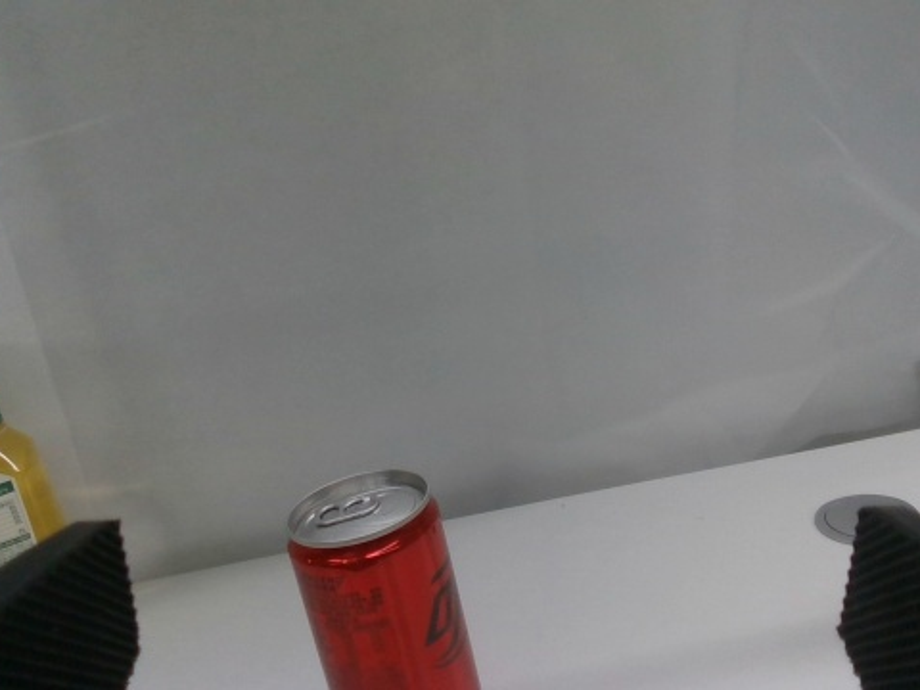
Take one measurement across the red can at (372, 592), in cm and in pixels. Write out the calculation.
Actual size ≈ 5.4 cm
Opposite edges: (305, 608), (453, 574)
Size in the image = √((453 − 305)² + (608 − 574)²) = 152 px
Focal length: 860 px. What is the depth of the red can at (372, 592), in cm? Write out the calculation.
Depth = focal length × actual size ÷ size in the image = 860 × 5.4 ÷ 152 = 30.6 cm
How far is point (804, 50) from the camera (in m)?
0.566
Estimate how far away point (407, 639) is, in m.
0.303
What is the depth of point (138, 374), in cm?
59.7
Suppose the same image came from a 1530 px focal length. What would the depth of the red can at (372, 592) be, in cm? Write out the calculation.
Depth = focal length × actual size ÷ size in the image = 1530 × 5.4 ÷ 152 = 54.4 cm
